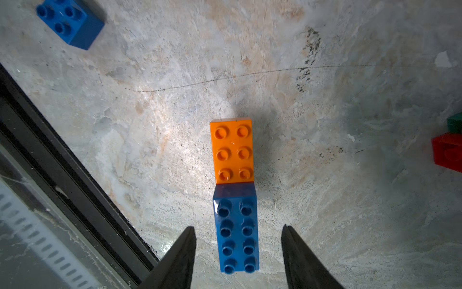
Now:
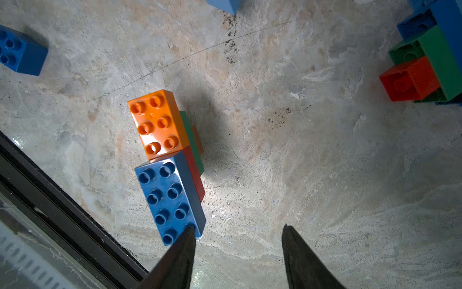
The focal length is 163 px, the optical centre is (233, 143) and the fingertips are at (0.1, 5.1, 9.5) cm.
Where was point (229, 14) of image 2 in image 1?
[313, 41]
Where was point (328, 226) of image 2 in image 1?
[344, 258]
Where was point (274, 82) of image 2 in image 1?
[335, 121]
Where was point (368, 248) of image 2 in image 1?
[371, 282]
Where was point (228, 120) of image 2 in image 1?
[282, 146]
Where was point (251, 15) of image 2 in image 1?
[334, 48]
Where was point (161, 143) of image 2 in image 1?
[235, 172]
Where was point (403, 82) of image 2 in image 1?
[455, 153]
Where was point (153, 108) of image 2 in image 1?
[236, 137]
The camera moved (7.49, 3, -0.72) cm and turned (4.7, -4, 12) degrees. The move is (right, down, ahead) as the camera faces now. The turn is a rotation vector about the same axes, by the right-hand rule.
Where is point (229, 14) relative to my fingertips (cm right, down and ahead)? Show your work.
Same point in image 1: (313, 41)
Lens distortion: small
Without the rotation = (313, 41) rotated by (-4.7, 4, -12) degrees = (301, 41)
Shift in x = 301 − 229 = 72 px
Pixels from centre = 301 − 233 = 68 px
Depth = (focal length × move right − pixels from centre × move ahead) ÷ shift = (163 × 7.49 − 68 × (-0.72)) ÷ 72 = (1220.87 − (-48.96)) ÷ 72 = 1269.83 ÷ 72 = 17.6 cm
Right of the camera ≈ -0.4 cm
Down from the camera ≈ -13.0 cm
Offset = (right, down, depth) − fingertips = (-0.4, -13.0, 17.6) − (0.1, 5.1, 9.5) = (-0.5, -18.1, 8.1) cm
Would closing now pinch that exact spot? no
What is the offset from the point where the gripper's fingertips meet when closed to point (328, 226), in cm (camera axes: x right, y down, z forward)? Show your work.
Same point in image 1: (344, 258)
Lens distortion: small
Without the rotation = (344, 258) rotated by (-4.7, 4, -12) degrees = (395, 256)
Shift in x = 395 − 328 = 67 px
Pixels from centre = 395 − 233 = 162 px
Depth = (focal length × move right − pixels from centre × move ahead) ÷ shift = (163 × 7.49 − 162 × (-0.72)) ÷ 67 = (1220.87 − (-116.64)) ÷ 67 = 1337.51 ÷ 67 = 20.0 cm
Right of the camera ≈ 11.6 cm
Down from the camera ≈ 9.6 cm
Offset = (right, down, depth) − fingertips = (11.6, 9.6, 20.0) − (0.1, 5.1, 9.5) = (11.5, 4.5, 10.5) cm
Would closing now pinch that exact spot? no
